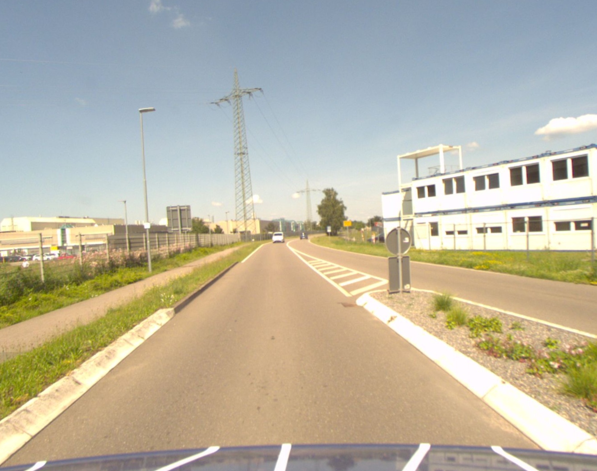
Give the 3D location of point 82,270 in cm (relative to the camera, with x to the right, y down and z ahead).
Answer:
(-791, 129, 1469)

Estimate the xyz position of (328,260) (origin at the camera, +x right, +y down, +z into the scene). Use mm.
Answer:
(1626, 1411, 22766)

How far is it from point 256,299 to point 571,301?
23.1 feet

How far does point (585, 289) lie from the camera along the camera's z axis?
10.1 metres

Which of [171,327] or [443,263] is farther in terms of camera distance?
[443,263]

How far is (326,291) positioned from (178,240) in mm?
20710

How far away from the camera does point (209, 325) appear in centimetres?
763

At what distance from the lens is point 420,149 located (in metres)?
35.6

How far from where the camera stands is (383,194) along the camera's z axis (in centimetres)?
4318

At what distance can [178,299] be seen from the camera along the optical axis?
9729 millimetres

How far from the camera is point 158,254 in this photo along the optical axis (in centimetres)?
2446

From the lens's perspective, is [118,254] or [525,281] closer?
[525,281]

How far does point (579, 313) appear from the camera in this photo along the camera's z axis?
24.9ft

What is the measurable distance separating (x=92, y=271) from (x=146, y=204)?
4.79 meters

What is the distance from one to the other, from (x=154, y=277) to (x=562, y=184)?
22016mm

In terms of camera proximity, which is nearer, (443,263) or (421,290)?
(421,290)

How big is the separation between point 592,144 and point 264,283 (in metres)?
18.9

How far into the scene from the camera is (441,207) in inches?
1170

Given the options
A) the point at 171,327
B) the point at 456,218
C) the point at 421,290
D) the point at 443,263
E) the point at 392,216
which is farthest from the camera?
the point at 392,216

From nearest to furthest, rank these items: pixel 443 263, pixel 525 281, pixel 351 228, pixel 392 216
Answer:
pixel 525 281 → pixel 443 263 → pixel 392 216 → pixel 351 228

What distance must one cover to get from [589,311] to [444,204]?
22.5 m

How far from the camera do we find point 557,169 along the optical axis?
23.9 m

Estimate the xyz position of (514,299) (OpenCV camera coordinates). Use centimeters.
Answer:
(478, 144, 927)
